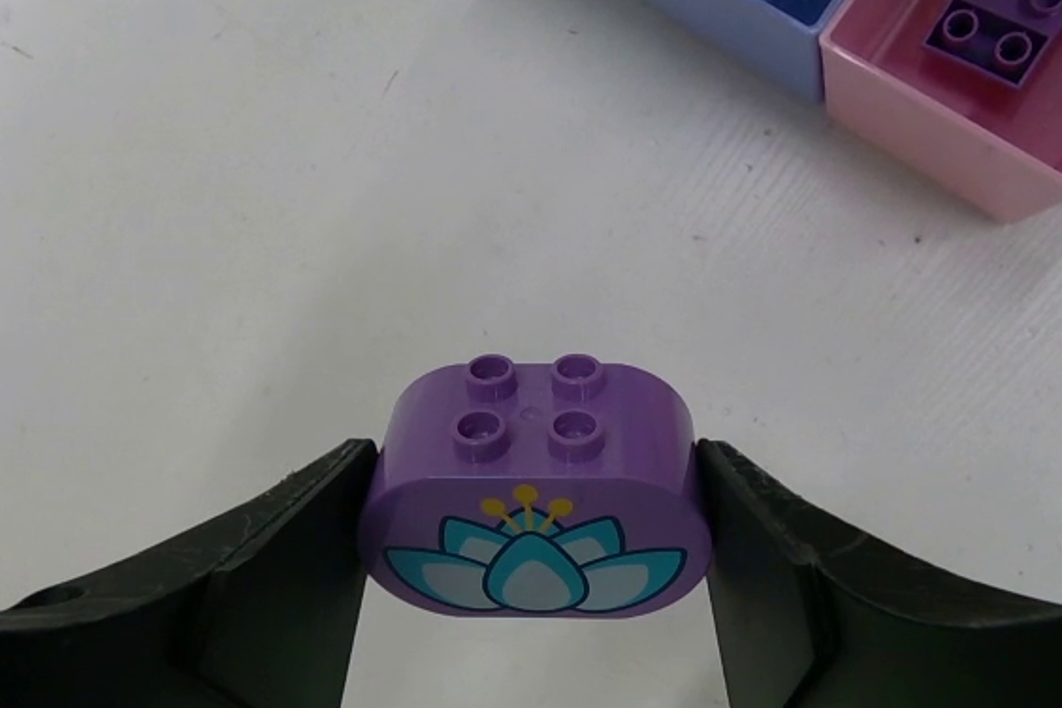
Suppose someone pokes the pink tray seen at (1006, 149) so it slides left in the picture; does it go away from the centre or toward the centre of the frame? Toward the centre
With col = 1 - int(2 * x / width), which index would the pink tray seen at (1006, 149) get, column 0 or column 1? Column 0
